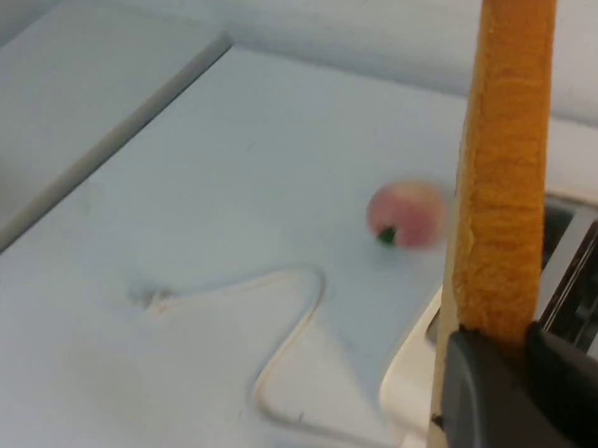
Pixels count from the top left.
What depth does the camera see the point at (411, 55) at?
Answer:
69.8 centimeters
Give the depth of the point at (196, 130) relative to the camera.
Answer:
83.0 centimeters
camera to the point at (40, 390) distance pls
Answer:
59.4 centimeters
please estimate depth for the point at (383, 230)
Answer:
54.0 centimeters
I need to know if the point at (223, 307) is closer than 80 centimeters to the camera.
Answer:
yes
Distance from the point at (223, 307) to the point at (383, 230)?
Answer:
19.1 centimeters
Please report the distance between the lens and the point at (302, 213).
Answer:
66.9 centimeters
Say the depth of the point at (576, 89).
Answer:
60.5 centimeters
